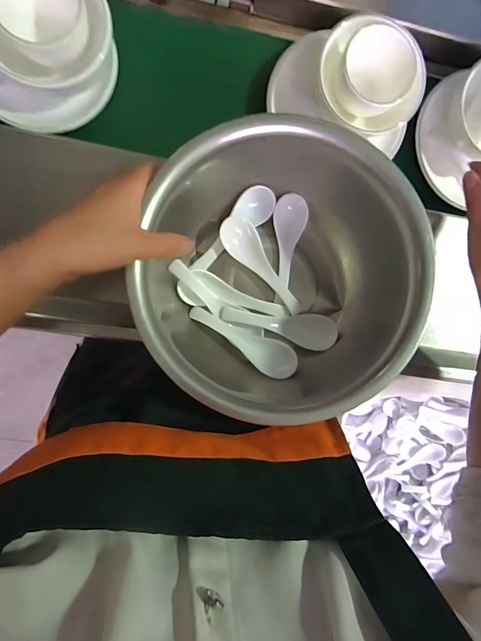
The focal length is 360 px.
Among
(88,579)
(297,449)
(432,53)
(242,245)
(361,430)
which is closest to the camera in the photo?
(88,579)

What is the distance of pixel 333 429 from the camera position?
0.30m

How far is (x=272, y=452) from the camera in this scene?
25.5 centimetres

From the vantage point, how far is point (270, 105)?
0.40 meters

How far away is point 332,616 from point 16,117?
489 millimetres

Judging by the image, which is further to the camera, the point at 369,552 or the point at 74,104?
the point at 74,104

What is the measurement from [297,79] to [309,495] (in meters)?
0.43

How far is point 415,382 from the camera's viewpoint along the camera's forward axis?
63.2 cm

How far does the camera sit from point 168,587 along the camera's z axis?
6.96 inches

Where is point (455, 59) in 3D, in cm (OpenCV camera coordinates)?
(27.3, -33.2, 45.7)

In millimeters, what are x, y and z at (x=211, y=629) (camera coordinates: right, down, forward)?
(-13, 141, 164)

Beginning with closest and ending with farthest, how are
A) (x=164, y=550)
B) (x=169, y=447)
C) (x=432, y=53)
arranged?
(x=164, y=550) < (x=169, y=447) < (x=432, y=53)

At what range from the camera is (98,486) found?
0.20 metres

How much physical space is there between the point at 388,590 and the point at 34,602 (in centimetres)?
16.9

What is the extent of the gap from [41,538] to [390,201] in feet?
1.15

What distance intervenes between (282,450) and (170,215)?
214mm

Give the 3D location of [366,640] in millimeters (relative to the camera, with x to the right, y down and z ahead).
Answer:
(62, 156, 176)

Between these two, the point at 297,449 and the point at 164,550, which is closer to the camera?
the point at 164,550

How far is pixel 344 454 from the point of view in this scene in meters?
0.27

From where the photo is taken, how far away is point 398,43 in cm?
36.5

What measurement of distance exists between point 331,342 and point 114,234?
228 mm

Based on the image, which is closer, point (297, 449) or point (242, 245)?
point (297, 449)

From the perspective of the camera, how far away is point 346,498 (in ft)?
0.75
